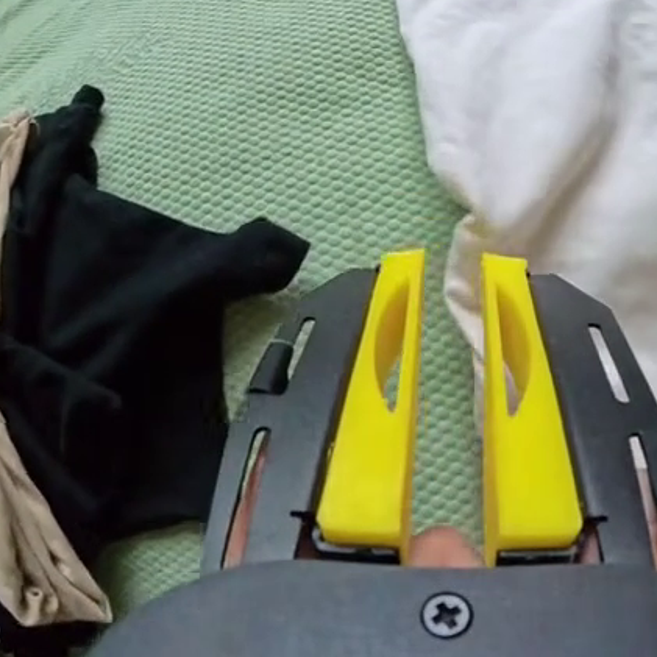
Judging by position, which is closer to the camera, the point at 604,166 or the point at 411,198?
the point at 604,166

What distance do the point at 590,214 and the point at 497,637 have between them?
0.20 m

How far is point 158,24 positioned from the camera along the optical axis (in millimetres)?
324

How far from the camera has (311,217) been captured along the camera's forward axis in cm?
25.5

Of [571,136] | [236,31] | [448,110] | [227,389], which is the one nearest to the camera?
[571,136]

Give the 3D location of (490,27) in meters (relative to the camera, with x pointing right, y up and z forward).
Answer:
(0.094, 0.194, 0.224)

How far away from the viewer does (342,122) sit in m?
0.26

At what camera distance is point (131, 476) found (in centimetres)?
25.0

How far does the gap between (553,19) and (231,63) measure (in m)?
0.23

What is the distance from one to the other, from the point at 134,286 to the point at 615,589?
0.828 ft

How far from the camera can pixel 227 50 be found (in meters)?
0.29

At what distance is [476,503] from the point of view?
0.21 metres

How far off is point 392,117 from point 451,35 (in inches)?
2.73

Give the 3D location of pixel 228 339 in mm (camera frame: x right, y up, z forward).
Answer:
(-58, -7, 256)

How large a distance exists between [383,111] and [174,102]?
157 millimetres

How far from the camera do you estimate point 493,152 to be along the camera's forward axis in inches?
7.72

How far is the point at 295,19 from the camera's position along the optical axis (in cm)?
28.7

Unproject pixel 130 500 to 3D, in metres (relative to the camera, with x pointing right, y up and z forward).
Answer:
(-0.125, -0.103, 0.251)

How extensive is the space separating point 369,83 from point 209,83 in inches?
4.69

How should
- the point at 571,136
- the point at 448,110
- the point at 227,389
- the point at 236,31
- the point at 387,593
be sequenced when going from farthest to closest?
the point at 236,31, the point at 227,389, the point at 448,110, the point at 571,136, the point at 387,593

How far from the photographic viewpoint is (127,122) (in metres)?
0.30

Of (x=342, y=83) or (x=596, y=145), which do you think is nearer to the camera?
(x=596, y=145)

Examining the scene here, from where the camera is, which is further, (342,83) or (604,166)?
(342,83)
